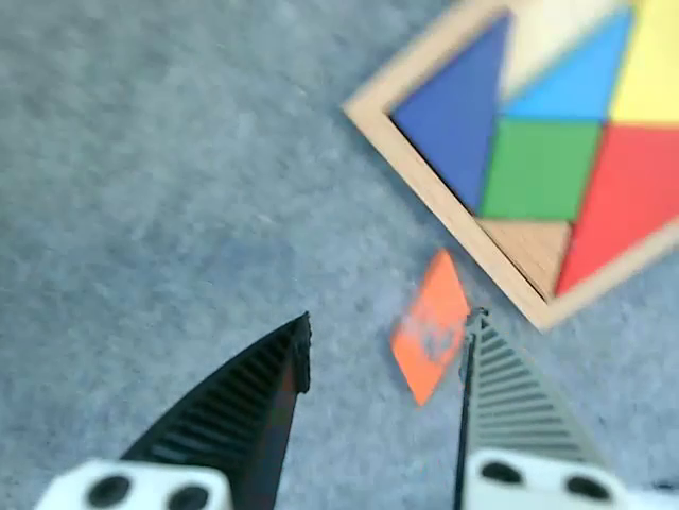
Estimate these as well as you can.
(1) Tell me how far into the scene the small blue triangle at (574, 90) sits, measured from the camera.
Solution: Looks like 15.4 cm.
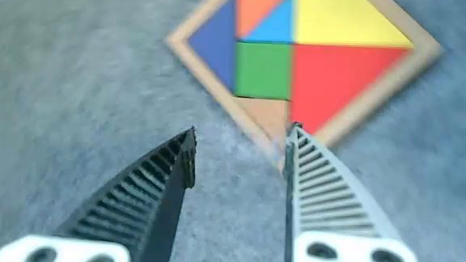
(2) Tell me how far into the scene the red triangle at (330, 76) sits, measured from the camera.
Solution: Looks like 22.5 cm.
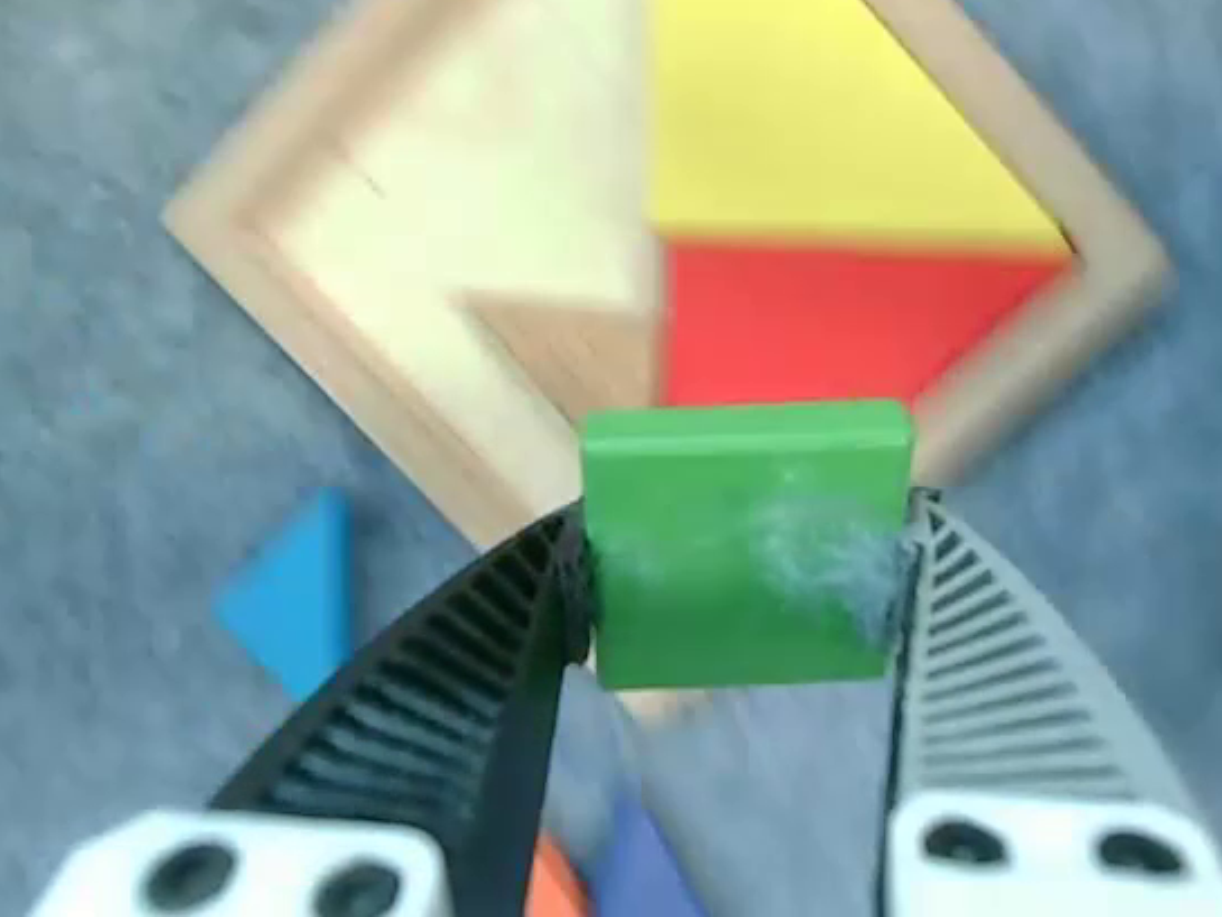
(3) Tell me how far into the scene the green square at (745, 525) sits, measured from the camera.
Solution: Looks like 11.5 cm.
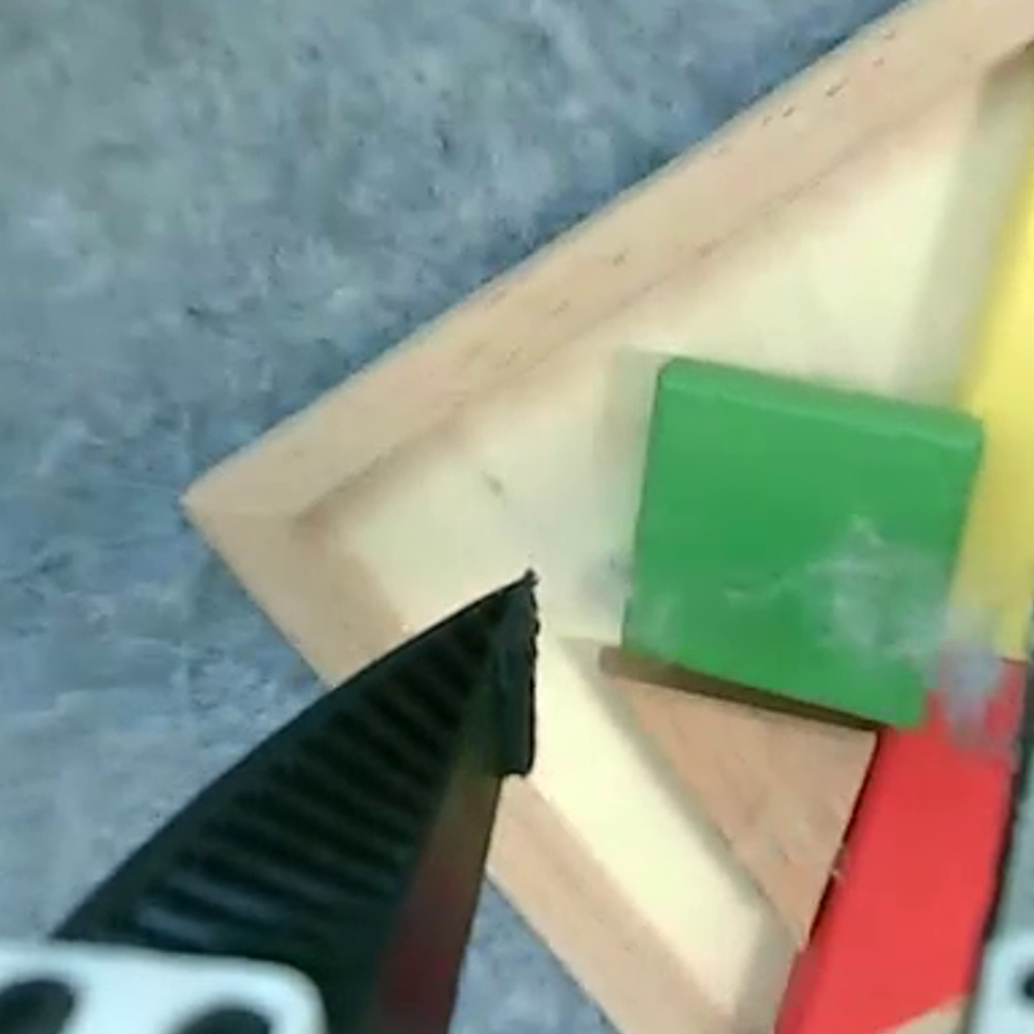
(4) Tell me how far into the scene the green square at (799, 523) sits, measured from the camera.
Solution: Looks like 13.4 cm.
